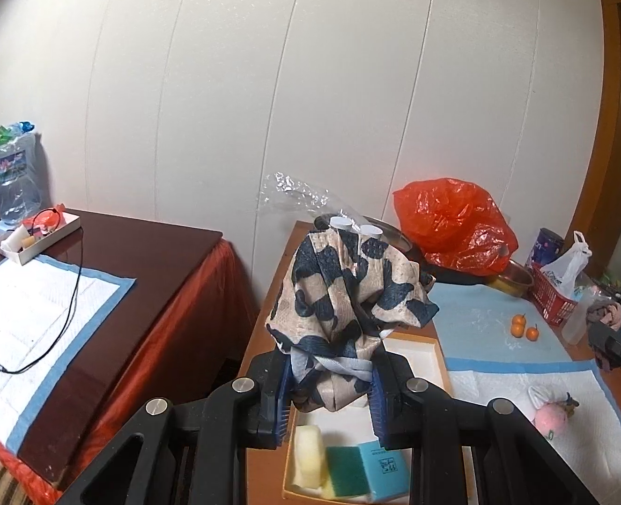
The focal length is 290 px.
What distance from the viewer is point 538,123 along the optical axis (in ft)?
2.219

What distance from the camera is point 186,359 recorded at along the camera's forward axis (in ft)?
1.952

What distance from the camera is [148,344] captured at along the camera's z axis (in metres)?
0.470

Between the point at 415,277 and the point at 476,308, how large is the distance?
63.4 cm

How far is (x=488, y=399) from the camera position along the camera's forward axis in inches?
14.13

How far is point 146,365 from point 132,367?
0.102 feet

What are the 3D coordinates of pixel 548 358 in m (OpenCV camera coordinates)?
(0.534, 0.235, 0.454)

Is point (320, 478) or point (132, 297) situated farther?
point (132, 297)

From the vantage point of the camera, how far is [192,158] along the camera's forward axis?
85.5 cm

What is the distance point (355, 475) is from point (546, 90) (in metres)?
1.157

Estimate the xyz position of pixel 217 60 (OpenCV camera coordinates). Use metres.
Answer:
(-0.295, -0.590, 0.714)

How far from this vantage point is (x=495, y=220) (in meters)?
0.612

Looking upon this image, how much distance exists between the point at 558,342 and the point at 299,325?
795 mm

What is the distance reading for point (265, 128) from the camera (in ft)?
2.627

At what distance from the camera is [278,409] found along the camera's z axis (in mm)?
71

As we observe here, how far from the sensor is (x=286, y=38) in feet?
2.212

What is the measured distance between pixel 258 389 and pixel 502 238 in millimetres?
728

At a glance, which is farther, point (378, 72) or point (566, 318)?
point (378, 72)

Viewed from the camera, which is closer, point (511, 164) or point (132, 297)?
point (132, 297)

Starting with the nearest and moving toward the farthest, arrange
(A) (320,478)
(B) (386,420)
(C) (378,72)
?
(B) (386,420), (A) (320,478), (C) (378,72)

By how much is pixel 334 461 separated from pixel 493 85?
1010mm

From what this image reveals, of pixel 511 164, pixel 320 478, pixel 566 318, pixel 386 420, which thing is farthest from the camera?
pixel 511 164

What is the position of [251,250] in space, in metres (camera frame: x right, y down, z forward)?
(-0.201, -0.008, 0.975)
